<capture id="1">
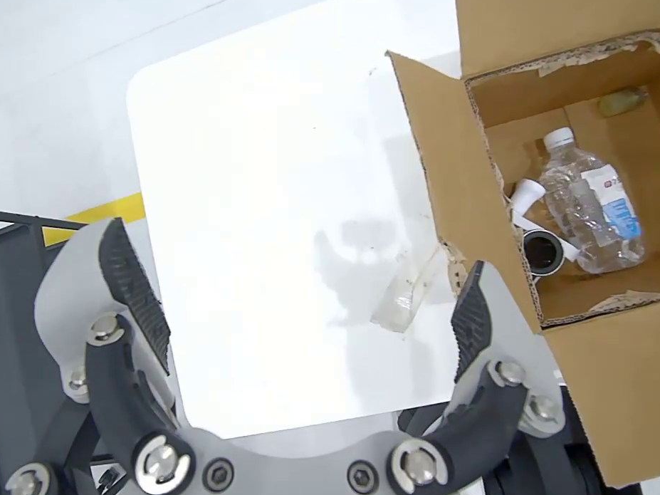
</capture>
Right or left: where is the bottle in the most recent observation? right
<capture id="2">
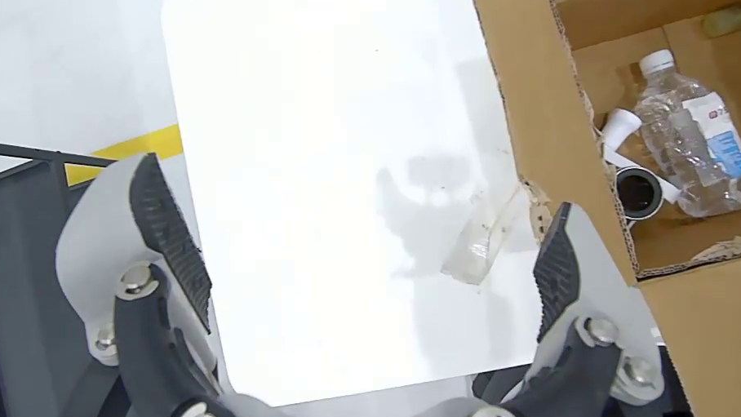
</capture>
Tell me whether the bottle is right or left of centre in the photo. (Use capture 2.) right
